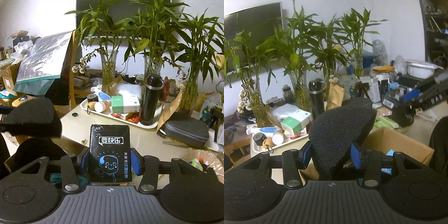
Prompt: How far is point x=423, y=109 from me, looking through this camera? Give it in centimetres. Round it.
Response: 18

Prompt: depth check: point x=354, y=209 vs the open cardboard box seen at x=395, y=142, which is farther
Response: open cardboard box seen at x=395, y=142

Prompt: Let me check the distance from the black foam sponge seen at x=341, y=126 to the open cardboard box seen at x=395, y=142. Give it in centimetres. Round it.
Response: 24

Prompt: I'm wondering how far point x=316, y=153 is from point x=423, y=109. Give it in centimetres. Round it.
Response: 18

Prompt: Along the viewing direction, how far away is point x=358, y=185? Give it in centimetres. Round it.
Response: 6

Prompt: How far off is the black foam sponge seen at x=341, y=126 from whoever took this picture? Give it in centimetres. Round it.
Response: 16

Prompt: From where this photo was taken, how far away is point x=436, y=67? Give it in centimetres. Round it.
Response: 65

